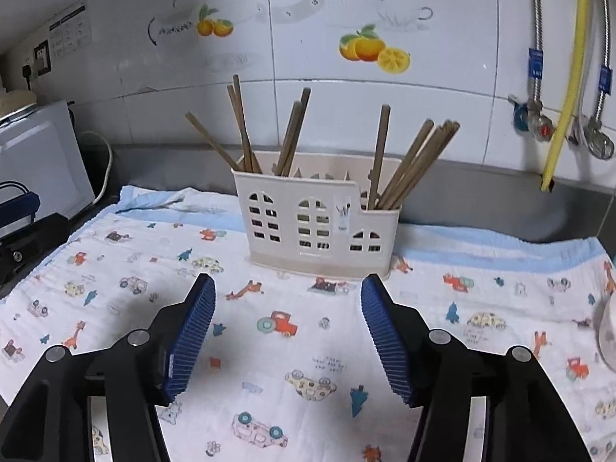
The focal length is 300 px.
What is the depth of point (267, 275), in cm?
39.2
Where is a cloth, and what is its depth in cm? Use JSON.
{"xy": [290, 410], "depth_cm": 23.1}
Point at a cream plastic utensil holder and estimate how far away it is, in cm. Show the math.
Pixel: (309, 225)
Endpoints: (241, 212), (398, 218)
Apparent size = √((398 - 241)² + (218 - 212)²) = 157 px
Real size ≈ 18.7 cm
Depth = focal length × real size / apparent size = 300 × 18.7 / 157 = 35.7 cm
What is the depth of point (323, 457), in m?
0.186
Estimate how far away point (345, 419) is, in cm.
21.7
